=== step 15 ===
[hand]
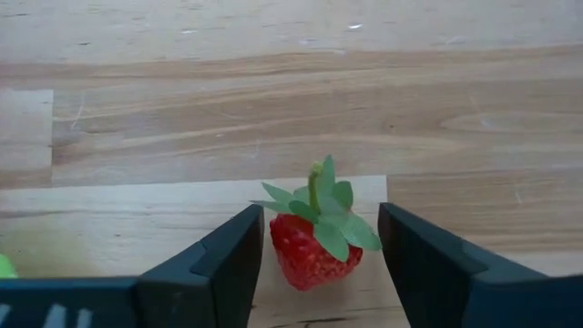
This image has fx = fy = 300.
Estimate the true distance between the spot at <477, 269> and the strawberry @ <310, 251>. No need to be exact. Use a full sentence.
A string stretched from the spot at <477, 269> to the strawberry @ <310, 251> would measure 5 centimeters.
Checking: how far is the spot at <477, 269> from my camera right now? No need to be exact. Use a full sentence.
The spot at <477, 269> appears at a camera distance of 6 centimeters.
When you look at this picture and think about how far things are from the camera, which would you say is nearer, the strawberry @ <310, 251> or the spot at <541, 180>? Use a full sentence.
Of the two, the strawberry @ <310, 251> and the spot at <541, 180>, the one nearest the camera is the strawberry @ <310, 251>.
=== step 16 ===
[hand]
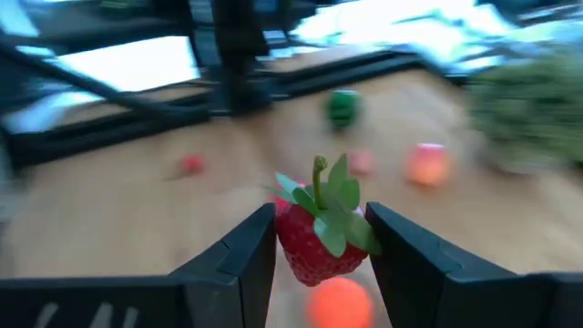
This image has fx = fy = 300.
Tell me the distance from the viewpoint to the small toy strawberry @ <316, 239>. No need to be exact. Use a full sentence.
The small toy strawberry @ <316, 239> appears at a camera distance of 9 centimeters.
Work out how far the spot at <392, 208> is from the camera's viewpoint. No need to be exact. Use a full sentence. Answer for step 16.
The estimated depth of the spot at <392, 208> from the camera is 37 centimeters.
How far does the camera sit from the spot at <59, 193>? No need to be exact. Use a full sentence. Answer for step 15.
The image puts the spot at <59, 193> at a depth of 13 centimeters.
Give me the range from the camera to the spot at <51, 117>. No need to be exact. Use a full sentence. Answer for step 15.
Measured from the camera, the spot at <51, 117> is 13 centimeters away.
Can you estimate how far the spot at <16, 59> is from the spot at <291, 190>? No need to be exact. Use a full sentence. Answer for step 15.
The straight-line distance between the spot at <291, 190> and the spot at <16, 59> is 14 centimeters.
